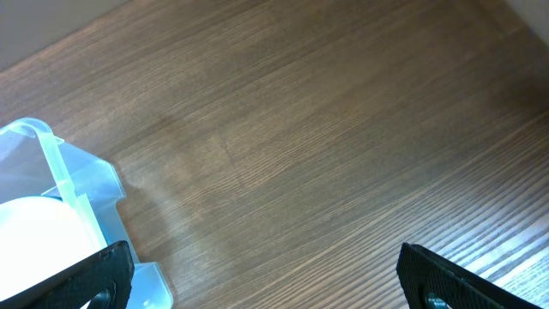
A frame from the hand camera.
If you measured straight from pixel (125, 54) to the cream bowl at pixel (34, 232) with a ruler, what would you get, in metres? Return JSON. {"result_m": 0.286}
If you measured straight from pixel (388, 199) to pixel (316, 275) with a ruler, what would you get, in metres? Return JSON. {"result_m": 0.139}
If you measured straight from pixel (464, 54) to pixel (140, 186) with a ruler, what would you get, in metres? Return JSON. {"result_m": 0.518}
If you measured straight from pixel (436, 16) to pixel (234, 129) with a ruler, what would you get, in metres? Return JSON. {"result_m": 0.358}
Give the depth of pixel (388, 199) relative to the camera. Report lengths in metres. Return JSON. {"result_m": 0.376}
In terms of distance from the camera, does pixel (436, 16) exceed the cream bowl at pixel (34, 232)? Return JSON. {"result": true}
